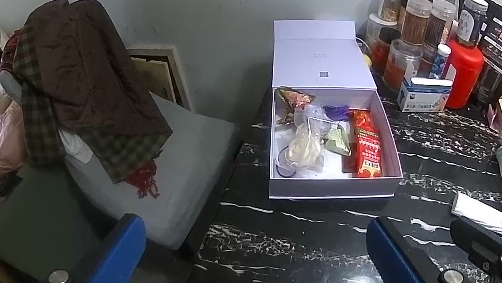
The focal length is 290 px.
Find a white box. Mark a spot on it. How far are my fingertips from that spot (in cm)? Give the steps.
Where the fingertips would meet: at (252, 210), depth ≈ 13.1 cm
White box: at (317, 57), depth ≈ 65.1 cm
Forward = object depth - fingertip depth = 65.1 - 13.1 = 52.0 cm
Right of the fingertips ≈ 15.4 cm
Down from the fingertips ≈ -22.2 cm
Distance = sqrt(forward^2 + right^2 + down^2) = sqrt(52.0^2 + 15.4^2 + (-22.2)^2) = 58.6 cm
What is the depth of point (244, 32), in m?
0.895
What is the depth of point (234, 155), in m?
0.989
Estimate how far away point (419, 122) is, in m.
0.565
